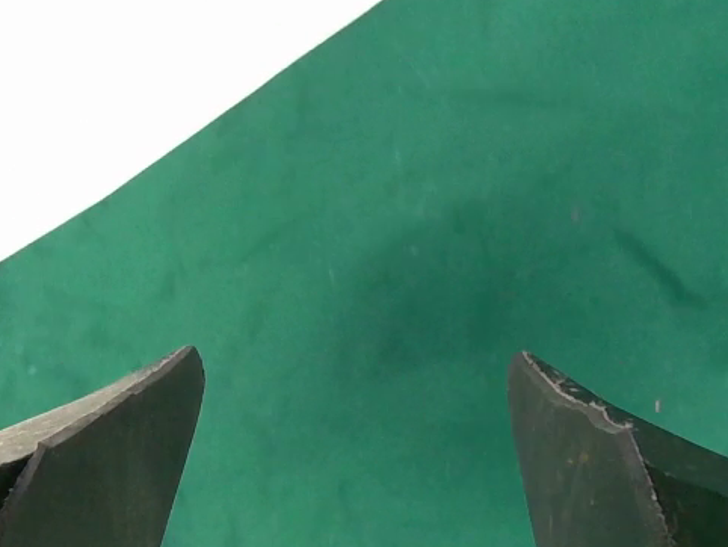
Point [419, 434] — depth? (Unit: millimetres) Looks like 235 mm.
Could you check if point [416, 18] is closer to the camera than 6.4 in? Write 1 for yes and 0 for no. 0
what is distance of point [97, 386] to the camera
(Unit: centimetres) 26 cm from the camera.
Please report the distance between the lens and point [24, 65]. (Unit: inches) About 10 in.
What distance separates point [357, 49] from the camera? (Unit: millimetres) It's roughly 224 mm from the lens.
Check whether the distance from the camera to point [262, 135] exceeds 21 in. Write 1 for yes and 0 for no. 0
